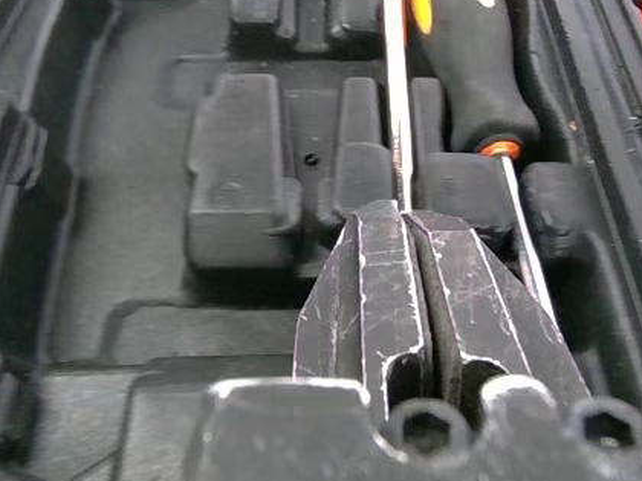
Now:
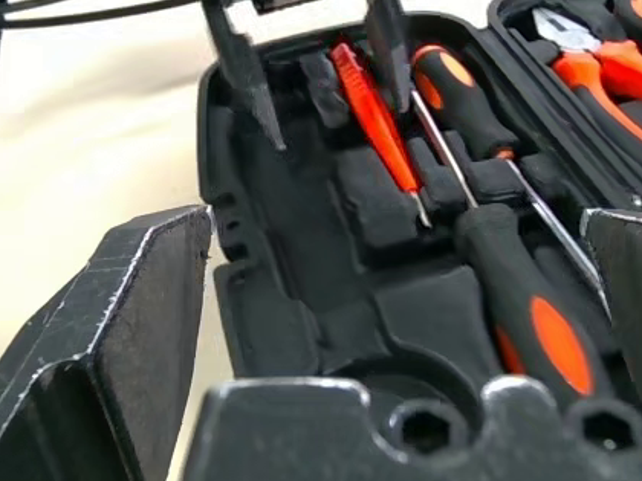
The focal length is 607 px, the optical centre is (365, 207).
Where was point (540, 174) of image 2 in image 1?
[552, 209]
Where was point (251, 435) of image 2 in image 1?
on the gripper
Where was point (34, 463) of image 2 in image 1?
on the gripper
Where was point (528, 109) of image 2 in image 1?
[572, 73]
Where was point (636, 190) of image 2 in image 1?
out of view
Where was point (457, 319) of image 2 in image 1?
out of view
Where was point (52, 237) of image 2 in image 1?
out of view
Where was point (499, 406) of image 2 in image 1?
on the gripper
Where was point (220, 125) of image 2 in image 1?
out of view
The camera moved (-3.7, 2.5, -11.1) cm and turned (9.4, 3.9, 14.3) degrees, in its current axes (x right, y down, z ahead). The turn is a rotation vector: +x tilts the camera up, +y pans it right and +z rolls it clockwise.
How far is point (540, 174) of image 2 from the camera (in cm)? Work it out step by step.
In image 1: (552, 209)
Lens distortion: small
With the camera's turn undone = (552, 209) rotated by (-9.4, -3.9, -14.3) degrees = (516, 267)
Parallax in y = 267 − 174 = 93 px
Pixels from centre = 267 − 207 = 60 px
Depth = (focal length × move down − pixels from centre × move ahead) ÷ parallax = (607 × 2.5 − 60 × (-11.1)) ÷ 93 = (1517.5 − (-666)) ÷ 93 = 2183.5 ÷ 93 = 23.5 cm
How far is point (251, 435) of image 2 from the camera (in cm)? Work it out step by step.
In image 1: it moves with the camera, so can't triangulate
Estimated depth ≈ 4.8 cm
